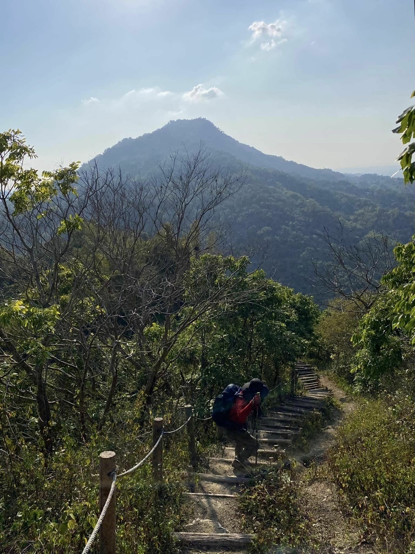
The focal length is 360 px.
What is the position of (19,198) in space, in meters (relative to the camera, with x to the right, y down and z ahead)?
(-2.70, -1.12, 5.24)

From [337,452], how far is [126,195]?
6.76 meters

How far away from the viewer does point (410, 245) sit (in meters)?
5.96

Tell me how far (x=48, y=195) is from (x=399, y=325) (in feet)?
16.8

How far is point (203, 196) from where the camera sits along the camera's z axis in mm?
8227

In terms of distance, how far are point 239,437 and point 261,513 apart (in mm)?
1722

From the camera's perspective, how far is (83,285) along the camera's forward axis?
7195mm

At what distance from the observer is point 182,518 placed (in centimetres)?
405

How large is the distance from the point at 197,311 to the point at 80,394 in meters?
3.05

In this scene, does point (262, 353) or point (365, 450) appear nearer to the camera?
point (365, 450)

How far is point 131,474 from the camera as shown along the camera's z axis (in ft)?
12.8

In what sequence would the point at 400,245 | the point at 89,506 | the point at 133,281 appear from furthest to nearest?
the point at 133,281, the point at 400,245, the point at 89,506

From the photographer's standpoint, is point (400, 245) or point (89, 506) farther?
point (400, 245)

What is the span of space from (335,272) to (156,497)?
14.1 metres

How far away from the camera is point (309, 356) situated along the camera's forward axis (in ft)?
59.9

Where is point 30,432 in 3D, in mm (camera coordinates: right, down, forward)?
(-2235, 1962, 4598)

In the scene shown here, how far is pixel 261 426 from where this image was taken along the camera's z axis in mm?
8438

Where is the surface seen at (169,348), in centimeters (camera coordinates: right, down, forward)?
(-69, 130, 661)

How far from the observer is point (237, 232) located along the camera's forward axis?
74.8 metres

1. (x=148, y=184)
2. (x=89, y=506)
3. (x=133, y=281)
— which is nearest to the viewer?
(x=89, y=506)

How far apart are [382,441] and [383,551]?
83.6 inches

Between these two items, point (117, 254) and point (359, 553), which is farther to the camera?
point (117, 254)

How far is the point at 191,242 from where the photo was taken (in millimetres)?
8258
